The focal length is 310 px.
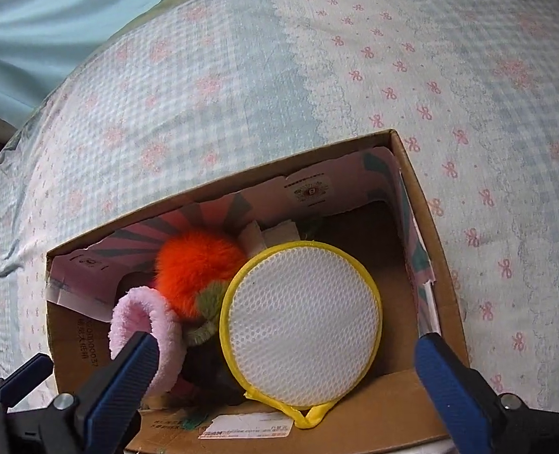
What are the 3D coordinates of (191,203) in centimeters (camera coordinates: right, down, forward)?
(-5.7, -1.6, 19.2)

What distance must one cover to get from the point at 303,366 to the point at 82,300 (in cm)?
22.9

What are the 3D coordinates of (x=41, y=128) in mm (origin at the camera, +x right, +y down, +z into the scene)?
(-552, -244, 520)

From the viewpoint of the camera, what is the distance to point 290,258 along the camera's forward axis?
18.7 centimetres

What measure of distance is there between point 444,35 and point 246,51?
24.1cm

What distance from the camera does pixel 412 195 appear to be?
0.143m

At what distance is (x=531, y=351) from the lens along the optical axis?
16.4cm

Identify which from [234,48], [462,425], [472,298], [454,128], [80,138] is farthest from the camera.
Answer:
[80,138]

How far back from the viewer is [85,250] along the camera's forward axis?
231 mm

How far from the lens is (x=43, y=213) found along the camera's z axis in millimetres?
426

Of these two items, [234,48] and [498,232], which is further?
[234,48]

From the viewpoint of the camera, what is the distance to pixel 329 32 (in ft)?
0.997

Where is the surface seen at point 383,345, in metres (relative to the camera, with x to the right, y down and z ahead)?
(0.079, 0.089, 0.208)

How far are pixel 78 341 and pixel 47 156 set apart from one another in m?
0.448

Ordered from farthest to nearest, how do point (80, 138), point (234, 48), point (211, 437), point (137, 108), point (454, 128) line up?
point (80, 138) → point (137, 108) → point (234, 48) → point (454, 128) → point (211, 437)

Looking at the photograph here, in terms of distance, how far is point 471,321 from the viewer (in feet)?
0.630

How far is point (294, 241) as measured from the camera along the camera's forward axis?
0.641 feet

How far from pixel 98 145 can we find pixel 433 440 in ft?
1.700

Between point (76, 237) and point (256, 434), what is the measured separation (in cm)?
21.1

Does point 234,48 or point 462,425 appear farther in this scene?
point 234,48

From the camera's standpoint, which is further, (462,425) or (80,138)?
(80,138)

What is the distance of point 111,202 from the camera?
35.2 centimetres

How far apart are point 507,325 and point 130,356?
25.0 centimetres
